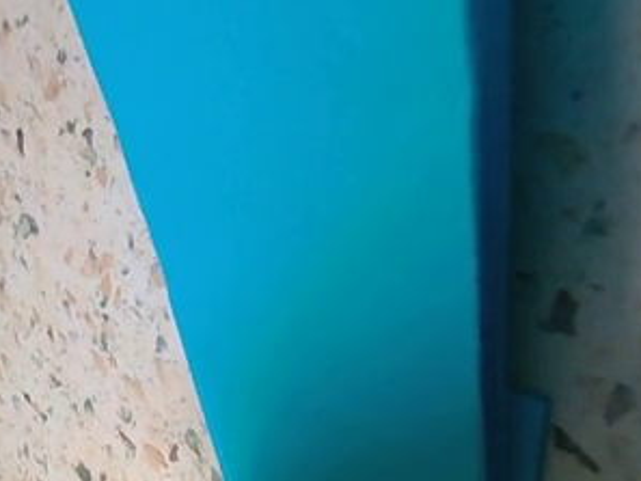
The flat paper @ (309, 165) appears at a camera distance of seven centimetres.
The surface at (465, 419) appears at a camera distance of seven centimetres.
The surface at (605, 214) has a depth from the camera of six centimetres.
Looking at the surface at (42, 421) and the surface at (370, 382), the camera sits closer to the surface at (370, 382).
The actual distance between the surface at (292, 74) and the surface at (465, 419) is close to three centimetres.
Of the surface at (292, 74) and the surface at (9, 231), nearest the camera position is the surface at (292, 74).
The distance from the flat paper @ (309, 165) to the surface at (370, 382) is two centimetres.
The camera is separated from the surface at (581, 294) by six centimetres.
